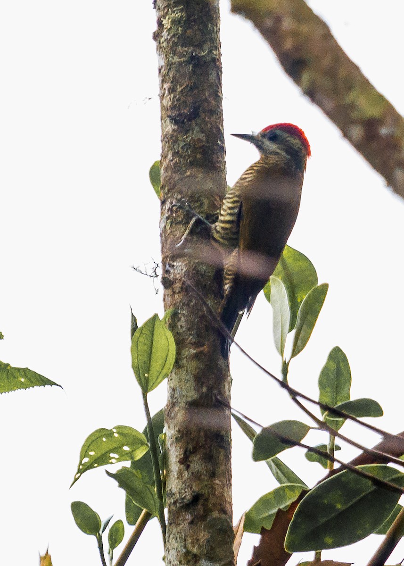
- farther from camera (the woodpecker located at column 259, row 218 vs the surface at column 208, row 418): The woodpecker located at column 259, row 218
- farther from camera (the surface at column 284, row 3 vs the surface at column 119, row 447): The surface at column 119, row 447
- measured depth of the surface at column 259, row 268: 60.6 cm
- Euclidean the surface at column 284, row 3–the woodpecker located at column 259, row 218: 35.8 cm
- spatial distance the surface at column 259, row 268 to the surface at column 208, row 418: 18.7 cm
